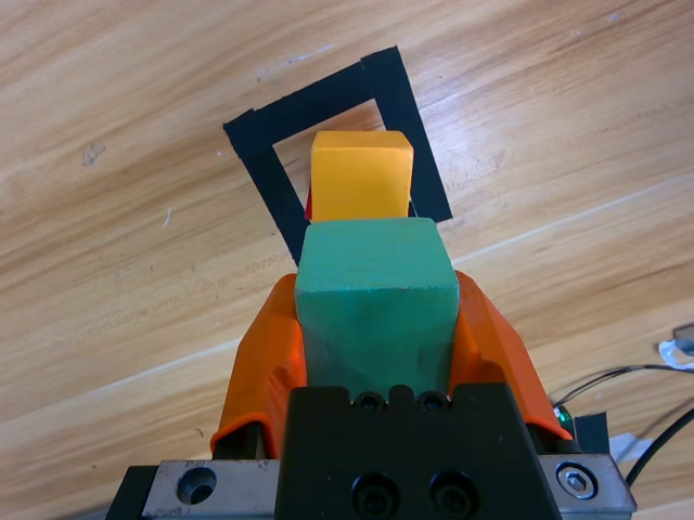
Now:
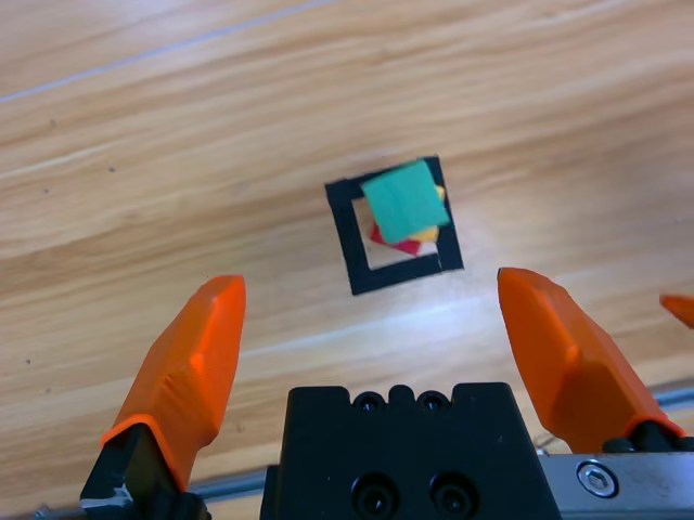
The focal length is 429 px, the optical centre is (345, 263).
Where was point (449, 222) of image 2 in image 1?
[425, 154]
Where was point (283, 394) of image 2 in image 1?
hidden
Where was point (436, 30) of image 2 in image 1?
out of view
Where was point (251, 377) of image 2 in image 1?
[194, 384]
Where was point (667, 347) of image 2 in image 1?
out of view
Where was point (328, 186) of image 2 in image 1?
[228, 127]
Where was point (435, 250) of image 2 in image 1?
[408, 198]
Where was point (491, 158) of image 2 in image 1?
[486, 37]
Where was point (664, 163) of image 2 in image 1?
out of view
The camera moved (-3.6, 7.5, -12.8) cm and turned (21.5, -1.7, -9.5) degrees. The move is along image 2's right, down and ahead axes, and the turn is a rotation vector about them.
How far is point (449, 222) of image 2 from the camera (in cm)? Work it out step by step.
Same point in image 1: (425, 154)
Lens distortion: small
Without the rotation = (425, 154) rotated by (-21.5, 1.7, 9.5) degrees = (440, 332)
Shift in y = 332 - 222 = 110 px
Pixels from centre = 332 - 263 = 69 px
Depth = (focal length * move down - pixels from centre * move ahead) / shift = (429 * 7.5 - 69 * (-12.8)) / 110 = (3217.5 - (-883.2)) / 110 = 4100.7 / 110 = 37.3 cm
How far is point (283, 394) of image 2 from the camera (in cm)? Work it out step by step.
Same point in image 1: hidden, so can't triangulate
Depth: about 39.7 cm
